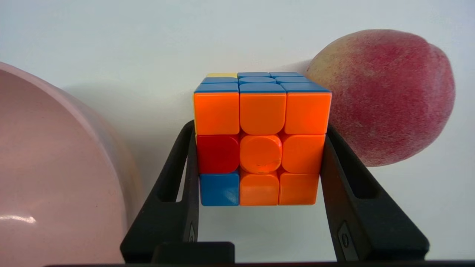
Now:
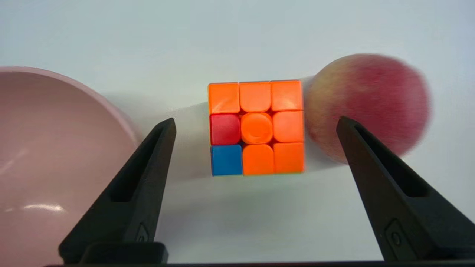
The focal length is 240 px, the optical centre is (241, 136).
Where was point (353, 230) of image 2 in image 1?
hidden
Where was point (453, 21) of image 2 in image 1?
out of view
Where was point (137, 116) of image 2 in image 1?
[109, 110]
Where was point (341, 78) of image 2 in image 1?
[343, 60]
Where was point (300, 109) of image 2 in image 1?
moved
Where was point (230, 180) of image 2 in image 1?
hidden
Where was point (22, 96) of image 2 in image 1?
out of view
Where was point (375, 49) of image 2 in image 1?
[382, 26]
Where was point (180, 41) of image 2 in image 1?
[155, 21]
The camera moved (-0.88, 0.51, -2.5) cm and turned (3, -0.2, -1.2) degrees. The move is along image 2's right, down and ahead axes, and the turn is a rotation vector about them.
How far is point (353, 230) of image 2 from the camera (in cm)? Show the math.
Match in image 1: hidden, so can't triangulate
Estimated depth ≈ 20.1 cm
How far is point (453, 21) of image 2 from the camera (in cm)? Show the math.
Match in image 1: out of view, so can't triangulate
Estimated depth ≈ 20.6 cm
